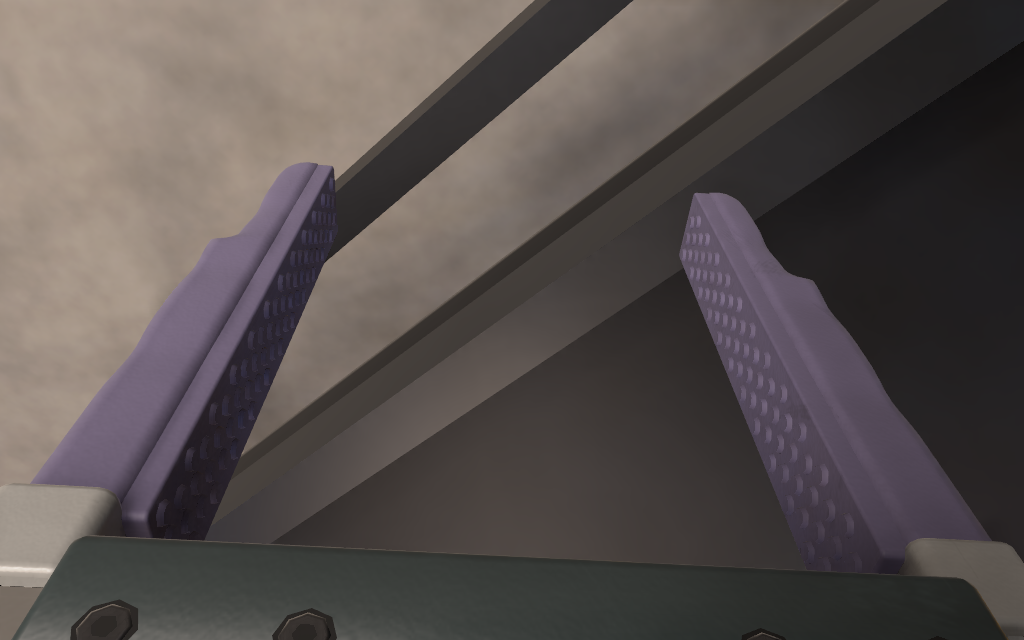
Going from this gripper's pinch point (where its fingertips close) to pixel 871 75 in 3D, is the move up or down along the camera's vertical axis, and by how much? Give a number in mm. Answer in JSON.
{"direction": "up", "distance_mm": 33}

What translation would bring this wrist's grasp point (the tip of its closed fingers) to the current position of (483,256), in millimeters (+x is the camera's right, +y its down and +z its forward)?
(-45, -75, 966)

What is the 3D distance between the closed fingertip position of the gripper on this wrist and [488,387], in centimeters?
7.3

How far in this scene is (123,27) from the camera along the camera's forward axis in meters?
0.938

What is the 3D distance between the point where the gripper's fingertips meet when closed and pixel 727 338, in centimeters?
5.9

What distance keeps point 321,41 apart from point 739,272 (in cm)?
94.0

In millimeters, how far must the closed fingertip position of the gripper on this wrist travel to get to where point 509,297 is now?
51

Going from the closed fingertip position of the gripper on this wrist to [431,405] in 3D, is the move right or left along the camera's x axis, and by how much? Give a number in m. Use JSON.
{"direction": "left", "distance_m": 0.026}

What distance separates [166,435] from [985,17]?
18.7 centimetres

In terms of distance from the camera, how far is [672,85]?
985 mm

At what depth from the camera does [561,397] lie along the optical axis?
0.254 metres

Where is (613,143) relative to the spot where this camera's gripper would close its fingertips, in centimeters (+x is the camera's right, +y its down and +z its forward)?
(14.6, -22.9, 86.4)

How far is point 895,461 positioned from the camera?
9.2 centimetres

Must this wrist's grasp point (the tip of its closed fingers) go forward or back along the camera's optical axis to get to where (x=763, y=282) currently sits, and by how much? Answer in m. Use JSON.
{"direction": "back", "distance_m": 0.037}

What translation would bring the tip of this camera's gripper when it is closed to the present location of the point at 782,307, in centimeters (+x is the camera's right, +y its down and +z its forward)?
(4.6, 2.3, -4.4)

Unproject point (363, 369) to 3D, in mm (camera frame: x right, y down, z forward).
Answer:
(-60, 20, 287)

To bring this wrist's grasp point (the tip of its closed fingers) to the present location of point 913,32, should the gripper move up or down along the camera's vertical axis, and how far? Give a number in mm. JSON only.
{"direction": "up", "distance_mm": 41}

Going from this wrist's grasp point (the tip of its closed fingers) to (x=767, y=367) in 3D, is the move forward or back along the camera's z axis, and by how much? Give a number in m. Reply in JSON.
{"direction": "back", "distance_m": 0.051}

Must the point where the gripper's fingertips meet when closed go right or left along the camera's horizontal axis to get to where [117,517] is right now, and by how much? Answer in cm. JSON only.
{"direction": "left", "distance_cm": 4.2}

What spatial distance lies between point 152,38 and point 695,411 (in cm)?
96.4
